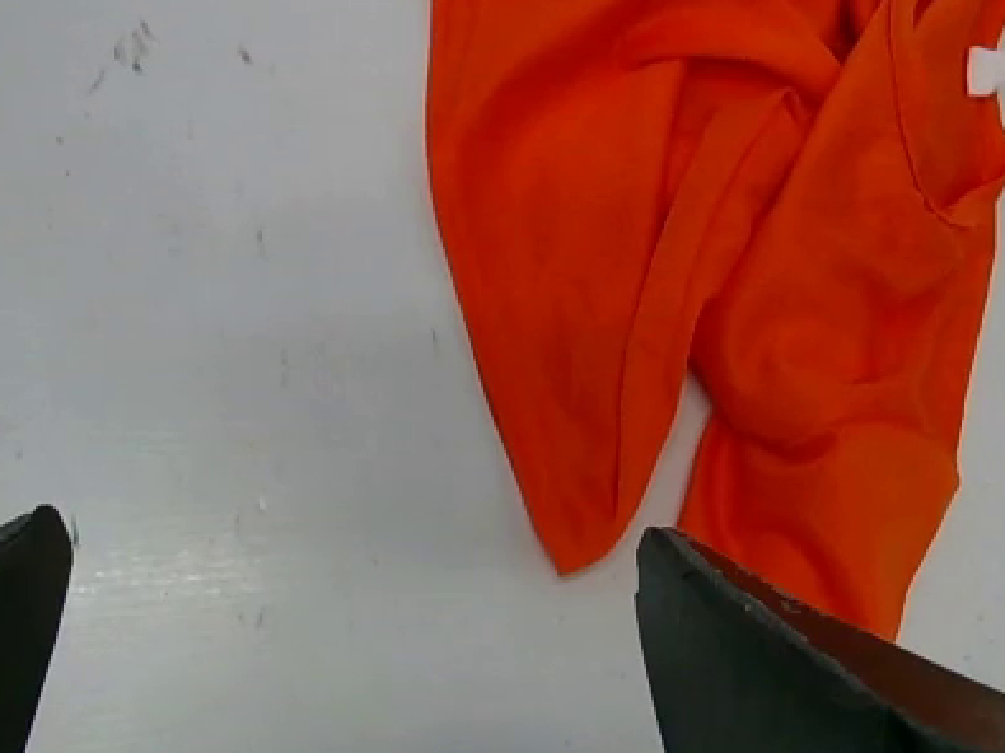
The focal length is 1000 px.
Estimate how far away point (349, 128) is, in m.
0.44
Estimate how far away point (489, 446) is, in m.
0.42
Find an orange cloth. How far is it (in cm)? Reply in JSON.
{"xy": [716, 153], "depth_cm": 41.6}
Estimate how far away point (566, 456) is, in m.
0.41
